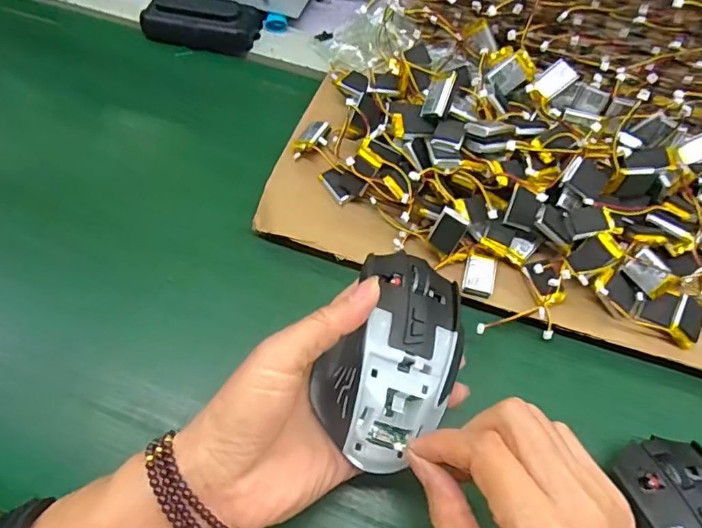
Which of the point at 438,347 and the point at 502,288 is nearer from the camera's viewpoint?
the point at 438,347

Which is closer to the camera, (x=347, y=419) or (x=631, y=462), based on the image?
(x=347, y=419)

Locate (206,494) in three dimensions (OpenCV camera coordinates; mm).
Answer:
(-64, 102, 229)

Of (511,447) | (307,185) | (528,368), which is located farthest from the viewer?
(307,185)

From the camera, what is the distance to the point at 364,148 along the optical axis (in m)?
0.371

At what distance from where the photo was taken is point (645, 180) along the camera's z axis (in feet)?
1.174

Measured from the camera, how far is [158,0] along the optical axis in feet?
1.605

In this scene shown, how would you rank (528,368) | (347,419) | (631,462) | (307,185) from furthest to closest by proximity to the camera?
(307,185) > (528,368) > (631,462) > (347,419)

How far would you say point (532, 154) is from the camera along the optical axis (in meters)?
0.362

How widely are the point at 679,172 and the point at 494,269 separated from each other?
14.9cm

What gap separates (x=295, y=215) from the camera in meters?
0.382

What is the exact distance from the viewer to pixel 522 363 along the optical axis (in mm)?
343

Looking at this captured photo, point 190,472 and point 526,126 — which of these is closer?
point 190,472

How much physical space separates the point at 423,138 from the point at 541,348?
166 millimetres

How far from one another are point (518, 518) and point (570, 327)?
7.29 inches

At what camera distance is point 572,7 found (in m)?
0.370

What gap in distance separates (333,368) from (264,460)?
5.6cm

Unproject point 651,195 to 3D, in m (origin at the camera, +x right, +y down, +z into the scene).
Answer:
(0.215, -0.049, 0.369)

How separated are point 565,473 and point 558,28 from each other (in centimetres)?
32.7

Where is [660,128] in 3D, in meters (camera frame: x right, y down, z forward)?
(0.228, -0.100, 0.381)

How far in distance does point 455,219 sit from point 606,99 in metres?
0.158

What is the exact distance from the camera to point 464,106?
40.4cm

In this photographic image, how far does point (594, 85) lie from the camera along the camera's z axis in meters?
0.386
